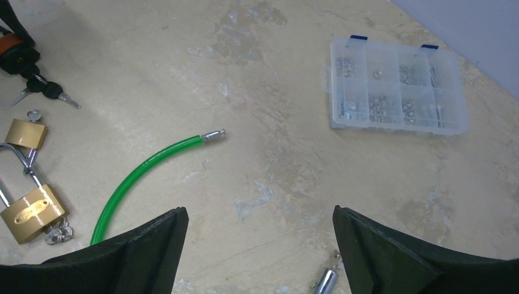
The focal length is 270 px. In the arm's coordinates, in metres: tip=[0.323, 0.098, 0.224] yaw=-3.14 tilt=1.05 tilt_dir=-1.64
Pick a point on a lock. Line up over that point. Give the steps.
Lock: pixel (37, 211)
Going straight down, the gripper lands at: (240, 227)
Gap right in the image ≈ -0.239 m
Gap up in the image ≈ 0.016 m
Image right, in the arm's axes = (cos(yaw), sin(yaw)) = (cos(-3.14), sin(-3.14)) = (-1.000, -0.002)
Image up, in the arm's axes = (-sin(yaw), cos(yaw)) = (0.002, -1.000)
Move = gap right · image right + gap up · image up = -0.239 · (-1.000, -0.002) + 0.016 · (0.002, -1.000) = (0.239, -0.016) m
Goal = tip + move = (0.323, 0.098) + (0.239, -0.016) = (0.562, 0.082) m
Distance to move = √(0.239² + (-0.016)²) = 0.240 m
Lined up before moving (within 0.02 m)? 0.240 ≥ 0.02, so no
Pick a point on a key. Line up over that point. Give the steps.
Key: pixel (52, 92)
Going straight down, the gripper lands at: (240, 227)
Gap right in the image ≈ -0.260 m
Gap up in the image ≈ 0.175 m
Image right, in the arm's axes = (cos(yaw), sin(yaw)) = (cos(-3.14), sin(-3.14)) = (-1.000, -0.002)
Image up, in the arm's axes = (-sin(yaw), cos(yaw)) = (0.002, -1.000)
Move = gap right · image right + gap up · image up = -0.260 · (-1.000, -0.002) + 0.175 · (0.002, -1.000) = (0.260, -0.174) m
Goal = tip + move = (0.323, 0.098) + (0.260, -0.174) = (0.583, -0.076) m
Distance to move = √(0.260² + (-0.174)²) = 0.313 m
Lined up before moving (within 0.02 m)? 0.313 ≥ 0.02, so no
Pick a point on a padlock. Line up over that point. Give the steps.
Padlock: pixel (27, 131)
Going straight down, the gripper lands at: (240, 227)
Gap right in the image ≈ -0.272 m
Gap up in the image ≈ 0.114 m
Image right, in the arm's axes = (cos(yaw), sin(yaw)) = (cos(-3.14), sin(-3.14)) = (-1.000, -0.002)
Image up, in the arm's axes = (-sin(yaw), cos(yaw)) = (0.002, -1.000)
Move = gap right · image right + gap up · image up = -0.272 · (-1.000, -0.002) + 0.114 · (0.002, -1.000) = (0.272, -0.113) m
Goal = tip + move = (0.323, 0.098) + (0.272, -0.113) = (0.595, -0.015) m
Distance to move = √(0.272² + (-0.113)²) = 0.295 m
Lined up before moving (within 0.02 m)? 0.295 ≥ 0.02, so no
